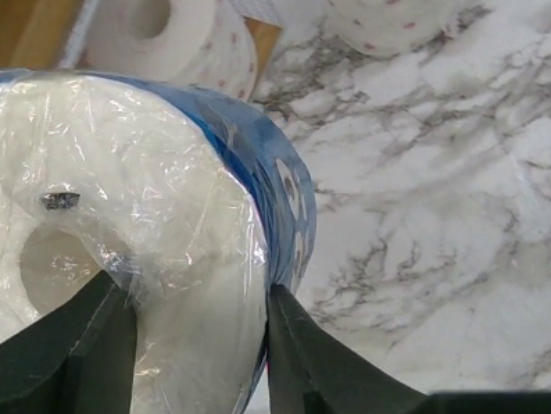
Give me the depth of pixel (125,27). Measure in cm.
41.1 centimeters

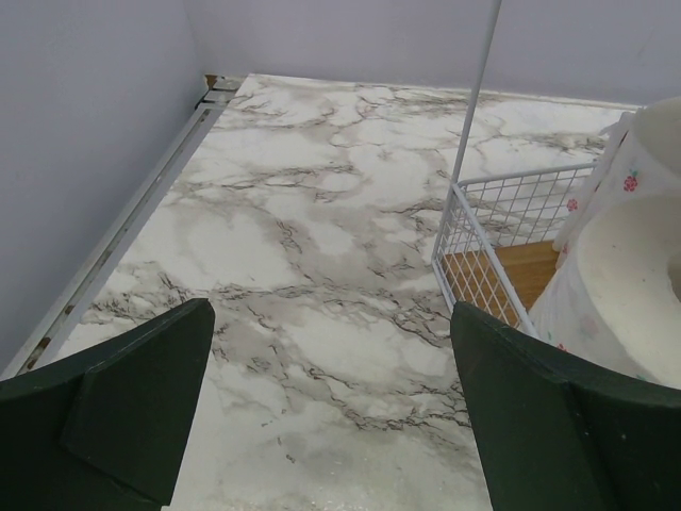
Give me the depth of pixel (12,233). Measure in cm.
30.1 centimeters

